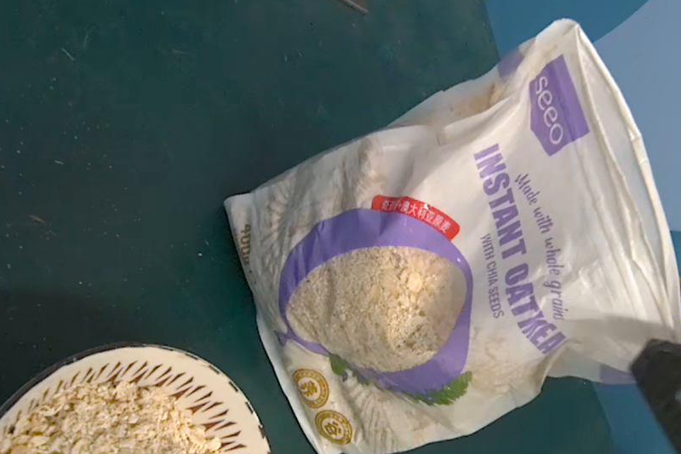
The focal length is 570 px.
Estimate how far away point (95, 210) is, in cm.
26.1
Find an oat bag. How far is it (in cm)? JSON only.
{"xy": [455, 255], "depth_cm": 22.8}
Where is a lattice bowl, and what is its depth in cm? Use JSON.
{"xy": [167, 368], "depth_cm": 21.9}
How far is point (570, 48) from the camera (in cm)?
20.9
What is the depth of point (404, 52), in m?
0.50
